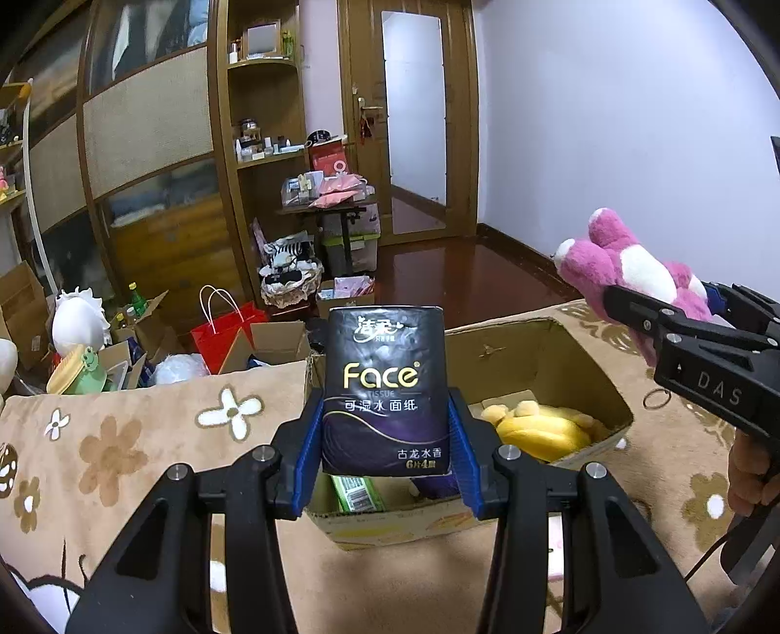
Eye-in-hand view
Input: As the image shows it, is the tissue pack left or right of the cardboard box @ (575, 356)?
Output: left
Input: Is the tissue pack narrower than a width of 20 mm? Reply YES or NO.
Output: NO
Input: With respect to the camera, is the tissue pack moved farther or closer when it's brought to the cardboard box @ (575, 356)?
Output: farther
